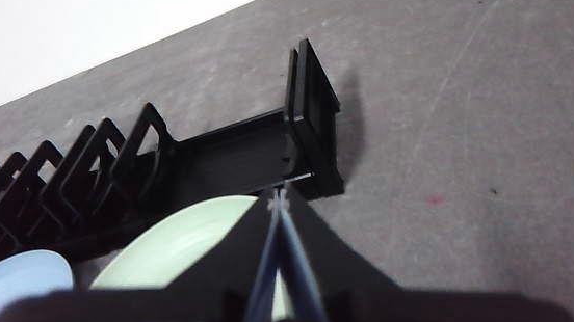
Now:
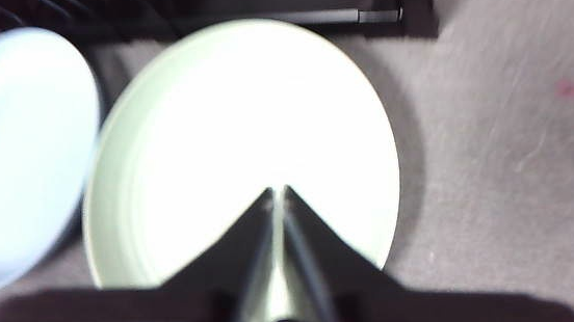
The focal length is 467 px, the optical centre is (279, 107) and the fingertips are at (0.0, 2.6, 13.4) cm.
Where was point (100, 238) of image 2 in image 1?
out of view
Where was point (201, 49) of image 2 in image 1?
[172, 222]
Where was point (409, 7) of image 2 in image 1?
[317, 170]
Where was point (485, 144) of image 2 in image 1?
[387, 250]
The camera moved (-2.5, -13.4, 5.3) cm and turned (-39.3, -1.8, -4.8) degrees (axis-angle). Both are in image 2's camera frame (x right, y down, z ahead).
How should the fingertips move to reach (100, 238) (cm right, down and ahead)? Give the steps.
Same point in image 1: out of view, so can't triangulate
Estimated depth: about 28.4 cm
Right of the camera = (x - centre x) * depth / focal length = (100 - 279) * 28.4 / 467 = -10.9 cm
Down from the camera = (y - centre y) * depth / focal length = (238 - 107) * 28.4 / 467 = 8.0 cm
From the fingertips = (right, down, depth) - fingertips = (-10.9, 8.0, 28.4) - (0.0, 2.6, 13.4) = (-10.9, 5.4, 15.0) cm
Between the fingers? no
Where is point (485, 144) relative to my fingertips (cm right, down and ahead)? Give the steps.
Same point in image 1: (387, 250)
Lens distortion: small
With the camera's turn undone = (387, 250) rotated by (39.3, 1.8, 4.8) degrees = (408, -74)
Disparity in y = -74 - 144 = -218 px
Pixels from centre = -74 - 107 = -181 px
Depth = (focal length * move down - pixels from centre * move ahead) / disparity = (467 * (-13.4) - (-181) * 5.3) / (-218) = (-6257.8 - (-959.3)) / (-218) = -5298.5 / (-218) = 24.3 cm
Right of the camera = (x - centre x) * depth / focal length = (485 - 279) * 24.3 / 467 = 10.7 cm
Down from the camera = (y - centre y) * depth / focal length = (144 - 107) * 24.3 / 467 = 1.9 cm
From the fingertips = (right, down, depth) - fingertips = (10.7, 1.9, 24.3) - (0.0, 2.6, 13.4) = (10.7, -0.7, 10.9) cm
Between the fingers? no
